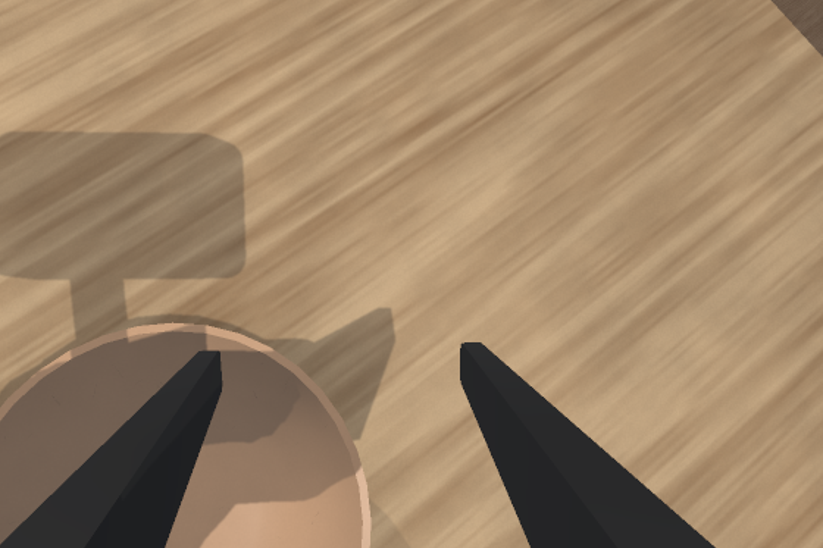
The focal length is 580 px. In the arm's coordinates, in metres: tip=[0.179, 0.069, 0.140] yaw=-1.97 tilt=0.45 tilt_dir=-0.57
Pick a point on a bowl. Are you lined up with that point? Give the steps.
Bowl: at (243, 495)
Going straight down, the gripper lands at: (326, 373)
Offset right in the picture: about -0.033 m
Offset up in the picture: about -0.045 m
Picture right, in the arm's axes = (cos(yaw), sin(yaw)) = (cos(-1.97), sin(-1.97)) = (-0.389, -0.921)
Picture up, in the arm's axes = (-sin(yaw), cos(yaw)) = (0.921, -0.389)
Move = offset right * picture right + offset up * picture up = -0.033 * (-0.389, -0.921) + (-0.045) * (0.921, -0.389) = (-0.029, 0.048) m
Goal = tip + move = (0.179, 0.069) + (-0.029, 0.048) = (0.150, 0.117) m
Length of the move = sqrt((-0.029)^2 + 0.048^2) = 0.056 m
Lined up (within 0.02 m)? 0.056 >= 0.02, so no
